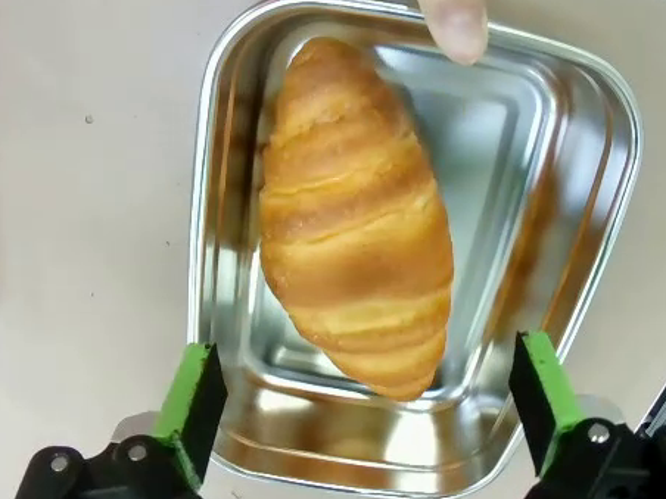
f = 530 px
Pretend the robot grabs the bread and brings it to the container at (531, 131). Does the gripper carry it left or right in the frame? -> right
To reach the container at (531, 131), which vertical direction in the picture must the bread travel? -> up
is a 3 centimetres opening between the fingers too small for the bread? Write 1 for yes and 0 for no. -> 1
